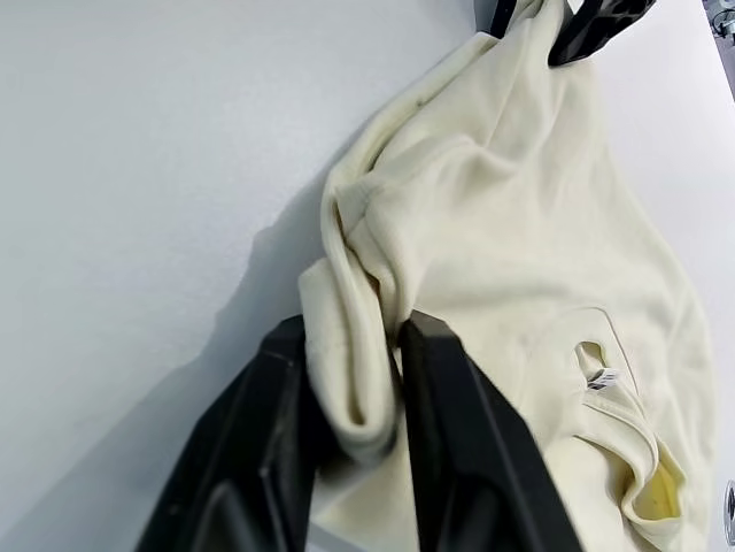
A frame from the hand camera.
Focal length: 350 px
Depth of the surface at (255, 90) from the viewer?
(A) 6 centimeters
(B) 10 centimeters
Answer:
(B) 10 centimeters
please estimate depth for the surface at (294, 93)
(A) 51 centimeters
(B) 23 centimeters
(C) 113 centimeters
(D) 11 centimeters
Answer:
(D) 11 centimeters
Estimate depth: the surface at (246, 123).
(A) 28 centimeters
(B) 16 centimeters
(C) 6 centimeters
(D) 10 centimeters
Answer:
(D) 10 centimeters
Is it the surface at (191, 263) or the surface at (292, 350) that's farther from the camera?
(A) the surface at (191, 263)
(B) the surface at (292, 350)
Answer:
(A) the surface at (191, 263)
